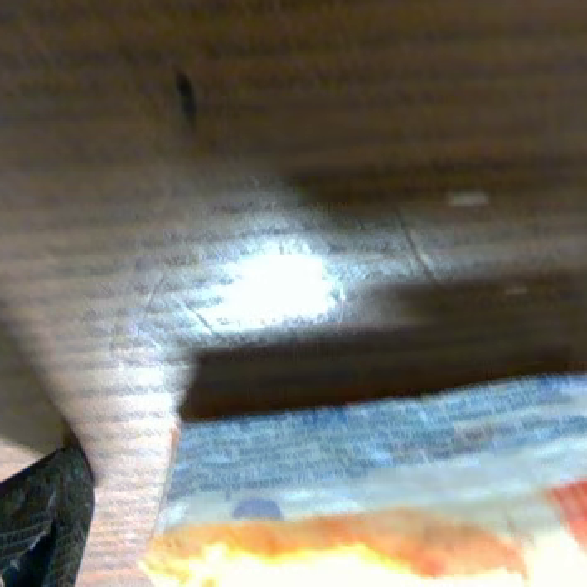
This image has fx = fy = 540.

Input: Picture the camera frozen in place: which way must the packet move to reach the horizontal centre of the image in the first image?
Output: left
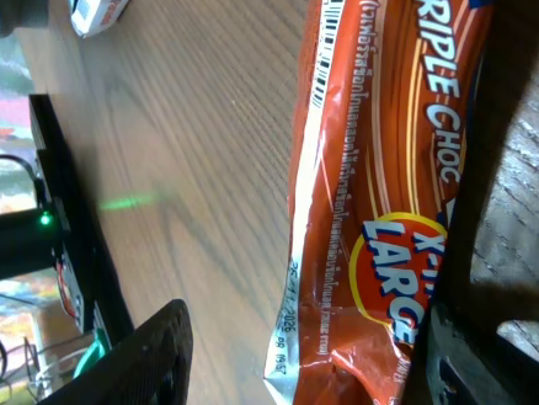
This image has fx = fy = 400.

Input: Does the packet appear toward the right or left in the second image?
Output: right
